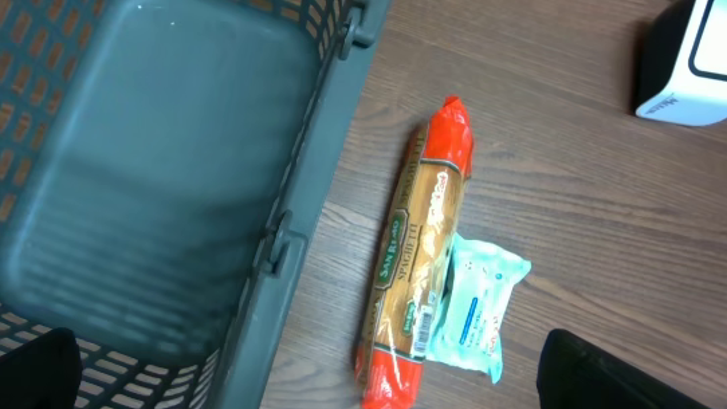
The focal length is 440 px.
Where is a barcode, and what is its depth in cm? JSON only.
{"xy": [427, 314], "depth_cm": 39.0}
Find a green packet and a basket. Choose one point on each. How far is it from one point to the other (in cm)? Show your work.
Green packet: at (486, 271), depth ≈ 42.3 cm
Basket: at (114, 95), depth ≈ 44.1 cm
Offset across the image ≈ 41.0 cm
Depth offset = 44.1 - 42.3 = 1.8 cm
Straight-line distance = √(offset across the image² + depth offset²) = √(41.0² + 1.8²) = 41.0 cm
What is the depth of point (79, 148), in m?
0.43
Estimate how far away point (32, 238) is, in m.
0.42
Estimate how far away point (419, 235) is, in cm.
40.3
